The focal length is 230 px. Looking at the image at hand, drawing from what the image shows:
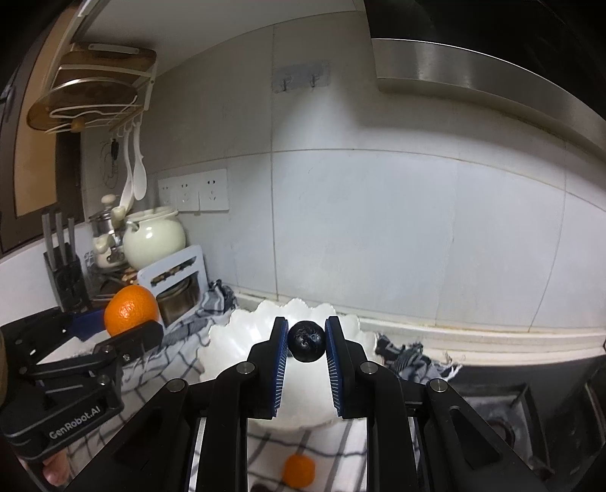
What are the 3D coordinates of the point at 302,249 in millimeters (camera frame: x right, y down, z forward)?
(-9, -20, 452)

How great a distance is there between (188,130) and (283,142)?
264mm

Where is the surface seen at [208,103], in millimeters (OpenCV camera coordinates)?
(-219, -351, 404)

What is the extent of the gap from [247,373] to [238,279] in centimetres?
48.7

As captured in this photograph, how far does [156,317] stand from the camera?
134 mm

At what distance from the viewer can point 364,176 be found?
0.363 metres

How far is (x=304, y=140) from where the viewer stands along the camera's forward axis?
0.375 m

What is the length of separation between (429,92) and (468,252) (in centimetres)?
27.6

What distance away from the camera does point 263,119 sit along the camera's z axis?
0.383 meters

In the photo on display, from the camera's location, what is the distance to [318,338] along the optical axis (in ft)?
0.375

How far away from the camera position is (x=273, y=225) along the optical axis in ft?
1.492

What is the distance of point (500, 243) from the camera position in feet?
1.012

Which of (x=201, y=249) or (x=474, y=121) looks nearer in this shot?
(x=474, y=121)

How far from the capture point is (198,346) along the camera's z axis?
414 millimetres

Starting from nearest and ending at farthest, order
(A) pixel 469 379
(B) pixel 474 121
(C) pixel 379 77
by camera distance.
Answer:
1. (C) pixel 379 77
2. (B) pixel 474 121
3. (A) pixel 469 379

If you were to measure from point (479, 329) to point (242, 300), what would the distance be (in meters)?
0.536

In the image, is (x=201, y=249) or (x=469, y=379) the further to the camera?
(x=201, y=249)

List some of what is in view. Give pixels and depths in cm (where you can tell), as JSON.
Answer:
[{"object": "small orange fruit", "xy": [299, 469]}, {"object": "mandarin", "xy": [130, 310], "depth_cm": 11.8}, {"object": "bowl", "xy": [234, 333], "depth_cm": 40.0}, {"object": "gas stove", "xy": [503, 419]}, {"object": "small dark round fruit", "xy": [306, 341], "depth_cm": 11.3}]
